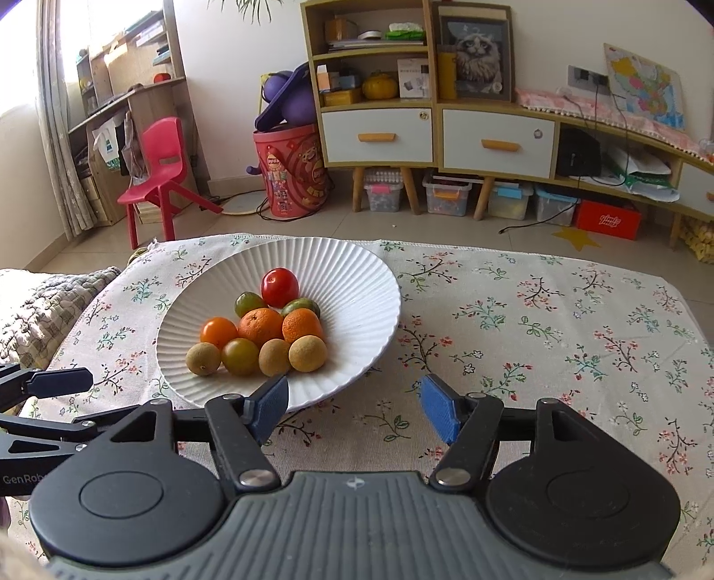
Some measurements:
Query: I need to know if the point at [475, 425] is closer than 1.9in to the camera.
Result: Nope
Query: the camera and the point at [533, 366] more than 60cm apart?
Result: Nope
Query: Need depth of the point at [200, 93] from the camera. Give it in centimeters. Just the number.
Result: 123.9
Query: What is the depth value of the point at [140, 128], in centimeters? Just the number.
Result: 113.9
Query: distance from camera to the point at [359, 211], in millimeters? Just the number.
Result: 1211
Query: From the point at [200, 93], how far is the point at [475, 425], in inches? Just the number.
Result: 68.5
